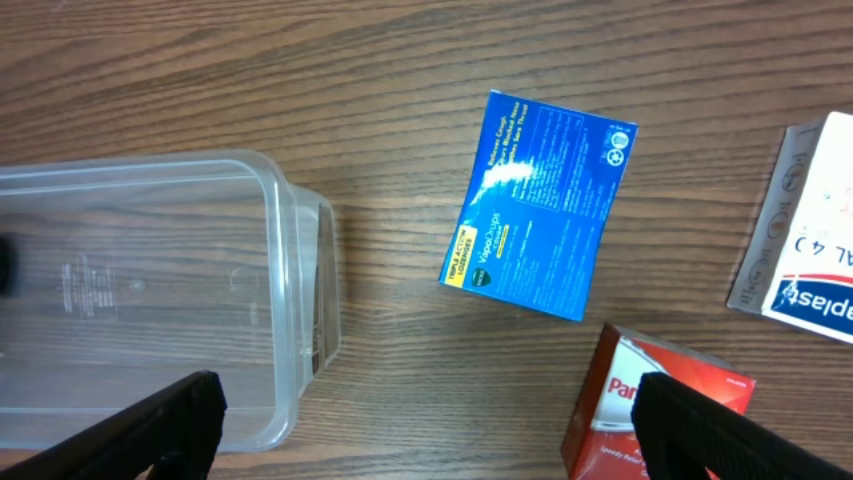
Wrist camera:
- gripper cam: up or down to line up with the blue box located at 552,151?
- up
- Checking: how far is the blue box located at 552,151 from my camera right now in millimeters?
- 235 millimeters
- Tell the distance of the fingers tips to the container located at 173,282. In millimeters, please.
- 271 millimeters
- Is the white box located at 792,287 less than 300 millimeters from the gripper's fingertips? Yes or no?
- yes
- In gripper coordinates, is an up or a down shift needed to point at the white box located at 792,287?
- down
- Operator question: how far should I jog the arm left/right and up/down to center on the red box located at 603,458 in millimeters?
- right by 97 millimeters, down by 133 millimeters
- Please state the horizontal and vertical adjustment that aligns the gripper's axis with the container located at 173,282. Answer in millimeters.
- left by 176 millimeters, down by 82 millimeters
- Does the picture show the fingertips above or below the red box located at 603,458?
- above
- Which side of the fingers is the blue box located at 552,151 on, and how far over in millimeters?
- right by 70 millimeters
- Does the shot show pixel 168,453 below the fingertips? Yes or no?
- yes
